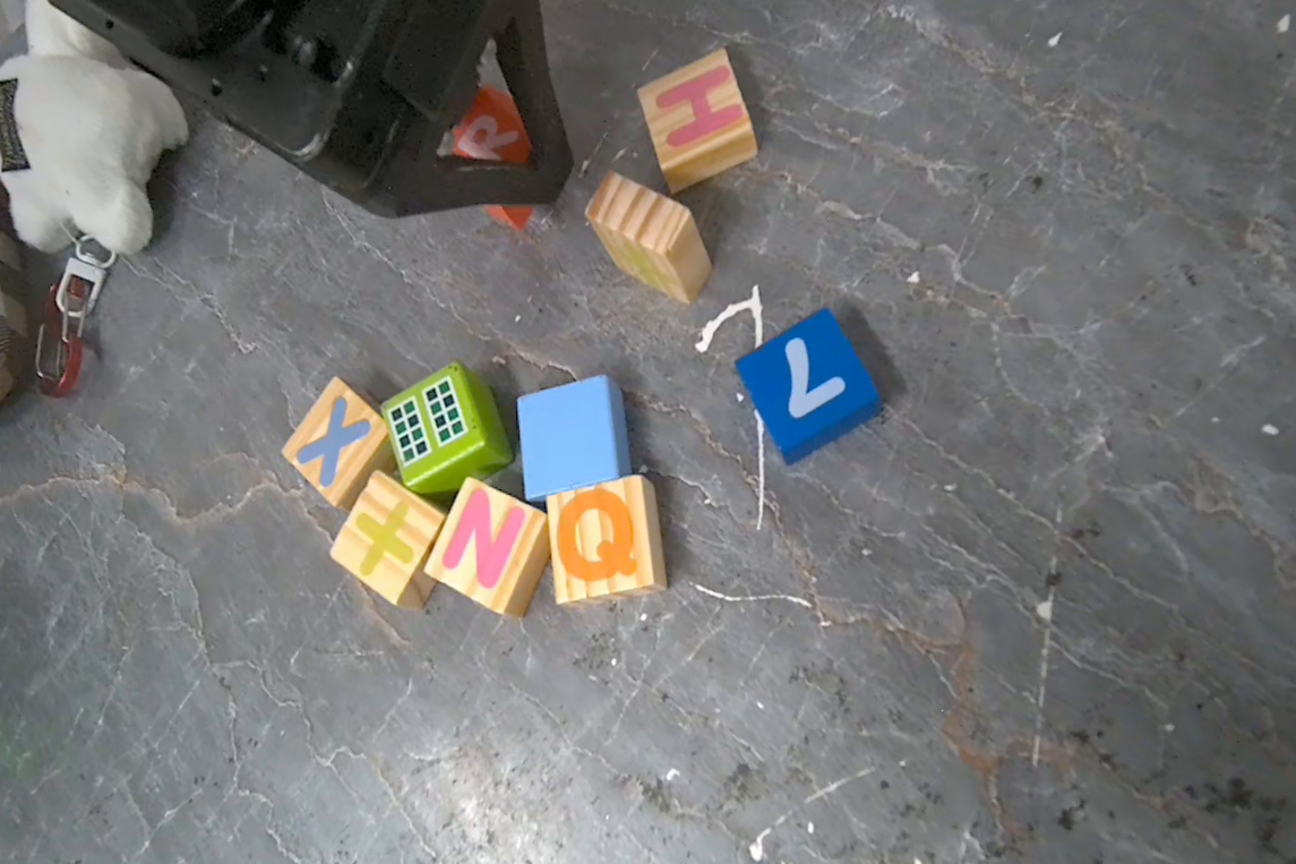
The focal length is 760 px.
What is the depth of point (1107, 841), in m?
0.18
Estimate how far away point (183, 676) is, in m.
0.26
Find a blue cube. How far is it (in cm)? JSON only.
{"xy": [808, 379], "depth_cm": 20.6}
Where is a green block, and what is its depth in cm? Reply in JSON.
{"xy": [446, 427], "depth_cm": 22.6}
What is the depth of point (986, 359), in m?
0.21
